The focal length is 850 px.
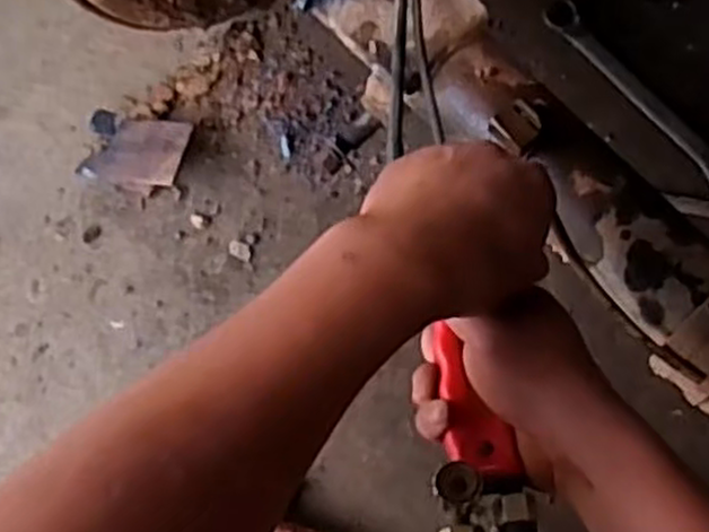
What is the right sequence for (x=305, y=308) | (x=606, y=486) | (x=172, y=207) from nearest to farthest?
1. (x=305, y=308)
2. (x=606, y=486)
3. (x=172, y=207)

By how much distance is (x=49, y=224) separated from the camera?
826 mm

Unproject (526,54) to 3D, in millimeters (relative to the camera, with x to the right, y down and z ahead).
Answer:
(162, -195, 784)

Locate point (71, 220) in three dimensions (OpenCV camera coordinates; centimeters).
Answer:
(-24.2, -3.8, 82.2)

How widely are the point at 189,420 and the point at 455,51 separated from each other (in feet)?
1.191

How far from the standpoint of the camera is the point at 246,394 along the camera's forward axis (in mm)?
313

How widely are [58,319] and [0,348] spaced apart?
0.174 ft

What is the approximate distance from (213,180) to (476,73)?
311 millimetres

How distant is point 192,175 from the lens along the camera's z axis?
81.2cm

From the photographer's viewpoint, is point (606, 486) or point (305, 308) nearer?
point (305, 308)

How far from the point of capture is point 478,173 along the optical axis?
0.397 meters

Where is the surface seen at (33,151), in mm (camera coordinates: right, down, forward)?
(-279, -100, 841)

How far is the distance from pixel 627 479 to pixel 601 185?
236 mm

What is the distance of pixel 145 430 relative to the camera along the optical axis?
0.303 metres

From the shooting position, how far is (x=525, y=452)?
15.98 inches

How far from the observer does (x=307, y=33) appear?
823 millimetres

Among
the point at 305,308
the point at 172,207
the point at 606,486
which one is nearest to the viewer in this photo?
the point at 305,308

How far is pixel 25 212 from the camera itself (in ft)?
2.727

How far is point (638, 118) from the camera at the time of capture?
737 mm

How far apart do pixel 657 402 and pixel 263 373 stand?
46.5 cm

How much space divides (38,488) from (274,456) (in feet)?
0.262
